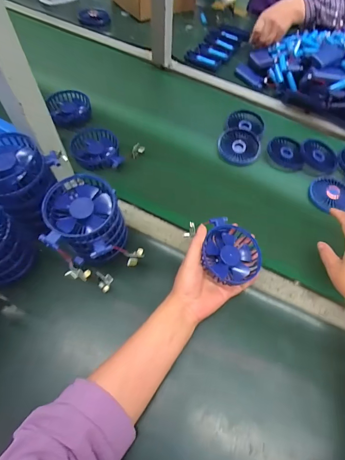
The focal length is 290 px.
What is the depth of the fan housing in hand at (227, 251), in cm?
43.4
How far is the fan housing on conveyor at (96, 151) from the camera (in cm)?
58.0
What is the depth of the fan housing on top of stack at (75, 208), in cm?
39.0
